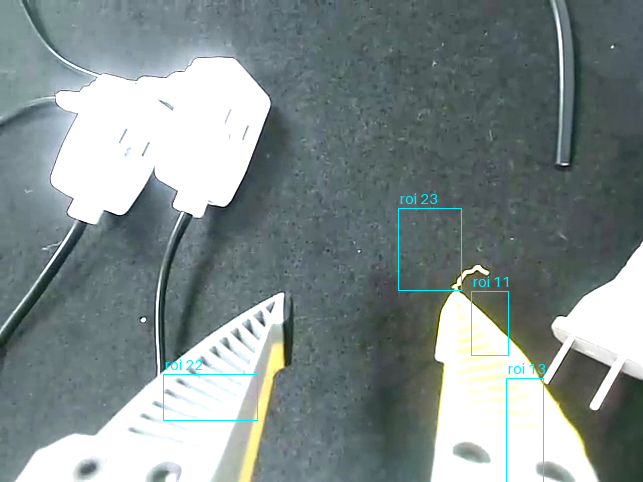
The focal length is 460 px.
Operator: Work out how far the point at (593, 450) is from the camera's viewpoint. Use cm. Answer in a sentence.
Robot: The camera is 13 cm from the point at (593, 450).
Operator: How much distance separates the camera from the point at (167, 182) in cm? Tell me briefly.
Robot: 16 cm or so.
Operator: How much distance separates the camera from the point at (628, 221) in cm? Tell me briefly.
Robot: Around 14 cm.
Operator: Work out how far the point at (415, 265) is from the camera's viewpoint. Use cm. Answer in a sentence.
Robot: The camera is 16 cm from the point at (415, 265).
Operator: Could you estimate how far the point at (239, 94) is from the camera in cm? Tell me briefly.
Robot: Close to 17 cm.
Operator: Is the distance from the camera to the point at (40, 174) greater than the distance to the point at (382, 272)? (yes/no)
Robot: yes
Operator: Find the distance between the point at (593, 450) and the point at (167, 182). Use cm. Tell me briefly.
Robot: About 16 cm, straight-line.
